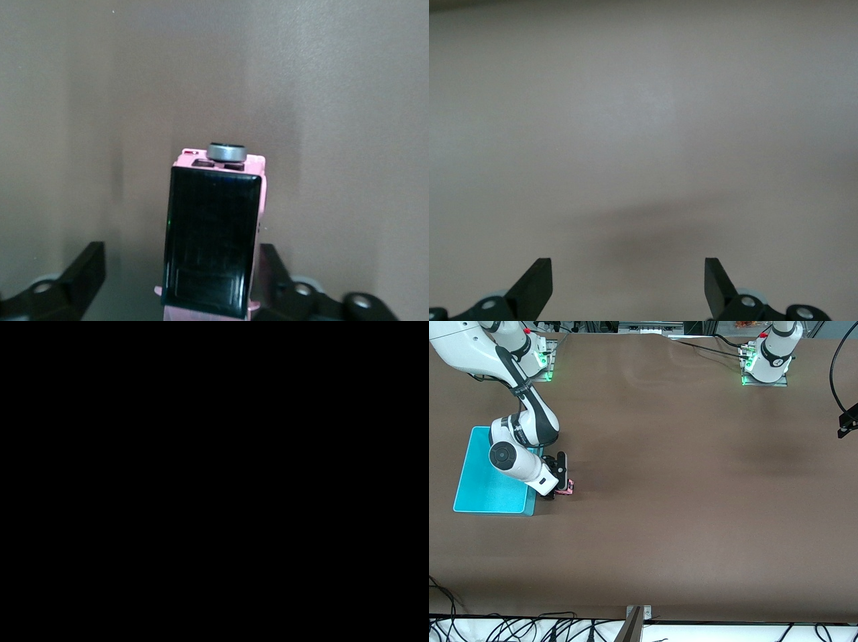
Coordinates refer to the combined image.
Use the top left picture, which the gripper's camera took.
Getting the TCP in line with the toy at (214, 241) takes 15 mm to the right and 26 mm up.
